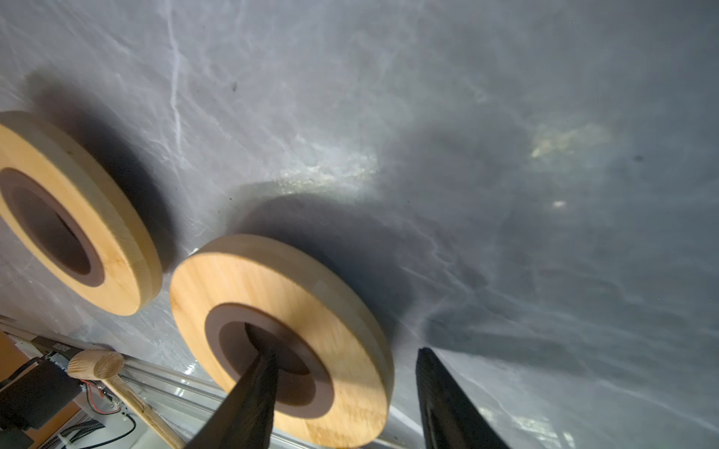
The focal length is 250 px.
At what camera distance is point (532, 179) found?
6.4 centimetres

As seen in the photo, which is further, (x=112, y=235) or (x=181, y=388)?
(x=181, y=388)

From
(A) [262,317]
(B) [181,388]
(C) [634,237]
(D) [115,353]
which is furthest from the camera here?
(D) [115,353]

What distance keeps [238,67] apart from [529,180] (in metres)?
0.089

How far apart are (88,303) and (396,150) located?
317 millimetres

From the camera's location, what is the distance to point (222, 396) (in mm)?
218

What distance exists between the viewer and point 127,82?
3.82 inches

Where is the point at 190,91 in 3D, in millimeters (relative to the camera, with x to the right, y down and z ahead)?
(-57, -42, 89)

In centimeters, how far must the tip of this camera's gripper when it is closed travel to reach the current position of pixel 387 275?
3.4

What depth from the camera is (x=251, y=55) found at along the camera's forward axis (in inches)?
2.98

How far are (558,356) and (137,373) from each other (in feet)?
1.245

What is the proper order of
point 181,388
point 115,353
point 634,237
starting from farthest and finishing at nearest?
point 115,353
point 181,388
point 634,237

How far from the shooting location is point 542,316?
0.261ft

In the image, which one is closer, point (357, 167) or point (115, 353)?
point (357, 167)

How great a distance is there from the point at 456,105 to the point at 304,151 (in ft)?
0.155

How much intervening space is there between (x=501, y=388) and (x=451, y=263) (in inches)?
2.28

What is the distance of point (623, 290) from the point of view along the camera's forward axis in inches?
2.67

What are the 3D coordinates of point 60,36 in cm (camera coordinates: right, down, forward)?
(-11.5, -6.7, 9.9)

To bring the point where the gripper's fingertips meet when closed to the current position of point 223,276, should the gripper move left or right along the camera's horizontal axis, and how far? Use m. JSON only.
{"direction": "left", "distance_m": 0.042}

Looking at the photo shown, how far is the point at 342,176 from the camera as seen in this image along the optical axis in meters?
0.083

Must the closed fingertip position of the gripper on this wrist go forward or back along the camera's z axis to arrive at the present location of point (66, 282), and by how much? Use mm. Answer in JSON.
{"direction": "forward", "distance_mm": 50}

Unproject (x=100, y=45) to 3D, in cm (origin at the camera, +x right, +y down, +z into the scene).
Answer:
(-9.3, -6.0, 9.4)

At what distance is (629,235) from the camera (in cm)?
6.2

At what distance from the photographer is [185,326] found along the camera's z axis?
0.368 feet

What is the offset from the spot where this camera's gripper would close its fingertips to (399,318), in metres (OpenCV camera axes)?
(0.021, -0.012, 0.007)

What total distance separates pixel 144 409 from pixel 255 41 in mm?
419
